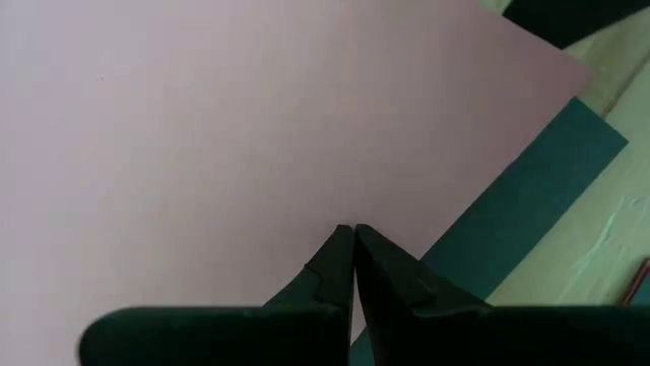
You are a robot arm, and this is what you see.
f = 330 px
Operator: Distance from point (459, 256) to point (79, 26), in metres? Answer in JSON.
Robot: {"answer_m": 0.144}
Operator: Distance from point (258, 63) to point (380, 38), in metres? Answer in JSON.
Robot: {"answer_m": 0.039}
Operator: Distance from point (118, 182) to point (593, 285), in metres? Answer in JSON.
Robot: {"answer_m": 0.155}
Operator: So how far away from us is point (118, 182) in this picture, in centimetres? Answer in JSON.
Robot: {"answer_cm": 10.5}
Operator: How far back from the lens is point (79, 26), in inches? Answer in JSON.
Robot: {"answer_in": 4.2}
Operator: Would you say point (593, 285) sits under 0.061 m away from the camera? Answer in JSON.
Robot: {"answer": false}
